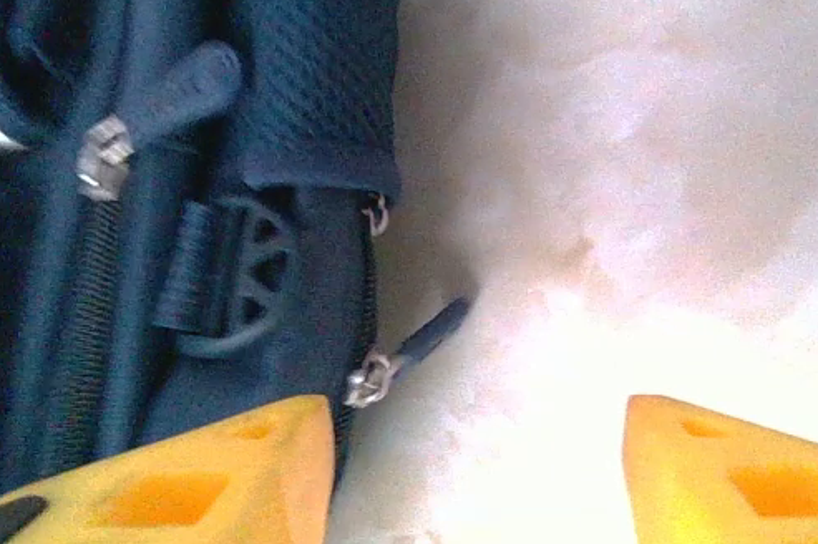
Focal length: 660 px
How far must I push the gripper forward so the fingertips line up with the bag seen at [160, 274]?
0.045 m
Is the bag on the gripper's line, within 0.046 m? Return a boolean.
false
